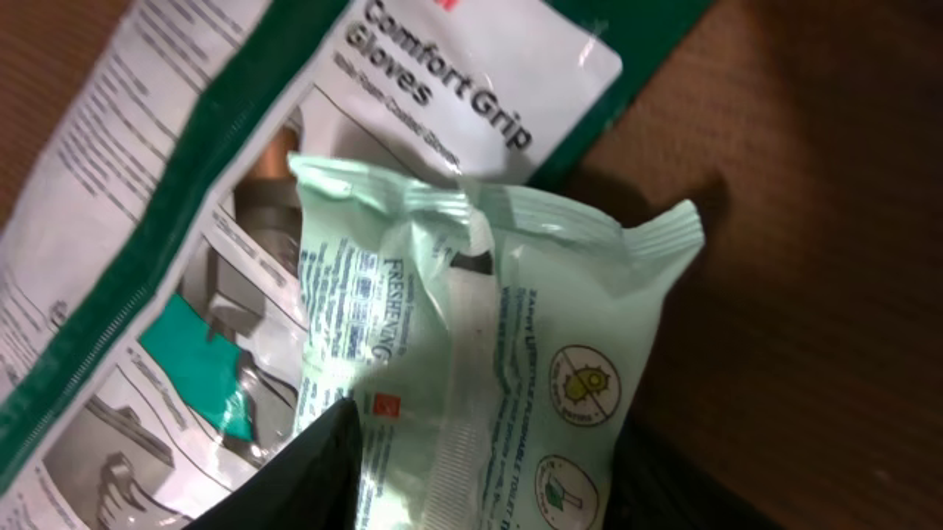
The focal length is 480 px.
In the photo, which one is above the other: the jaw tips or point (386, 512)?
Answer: The jaw tips.
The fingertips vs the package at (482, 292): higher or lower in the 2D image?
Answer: Lower.
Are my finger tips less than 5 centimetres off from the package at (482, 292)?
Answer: Yes.
